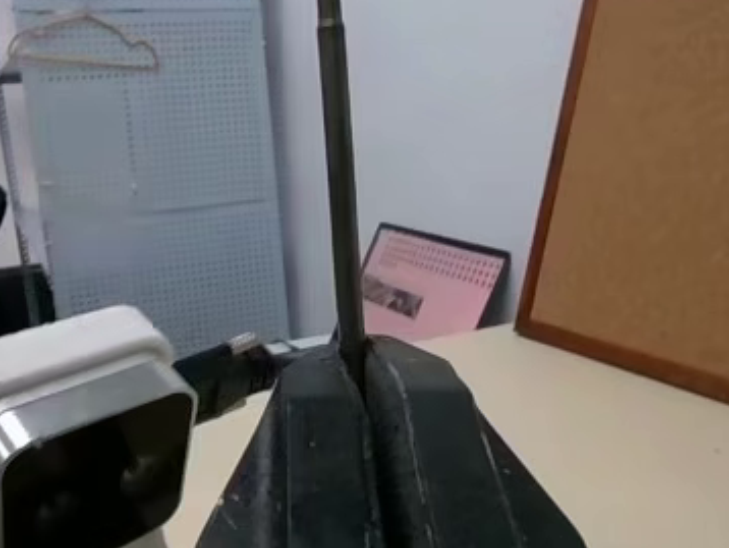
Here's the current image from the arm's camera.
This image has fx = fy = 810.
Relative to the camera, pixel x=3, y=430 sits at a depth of 5.8 in.
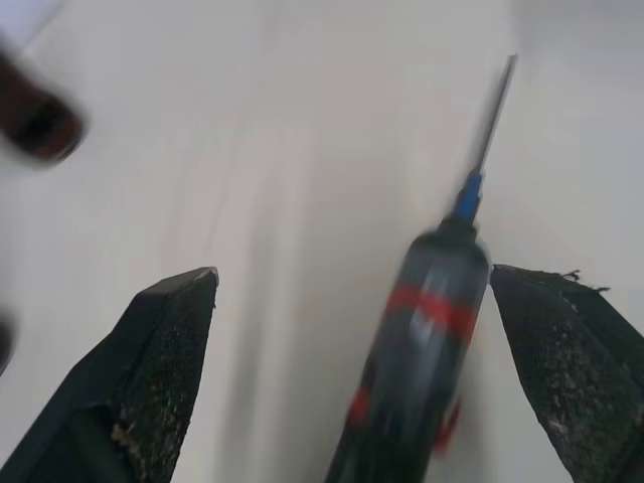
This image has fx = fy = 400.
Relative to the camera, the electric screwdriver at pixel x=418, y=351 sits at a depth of 5.2 in.
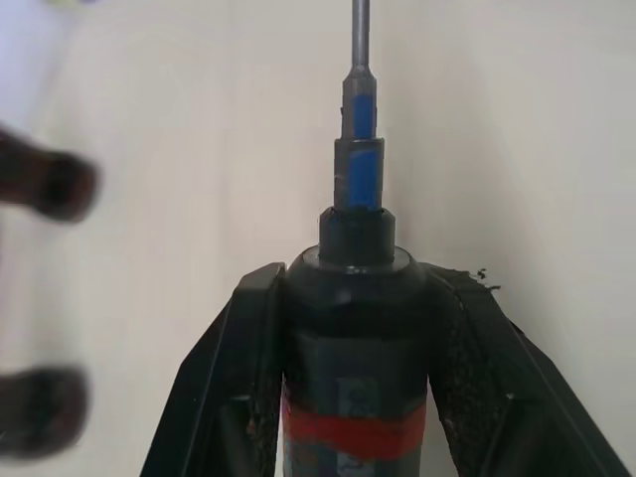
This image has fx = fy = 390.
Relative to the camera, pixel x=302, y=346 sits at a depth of 3.0 in.
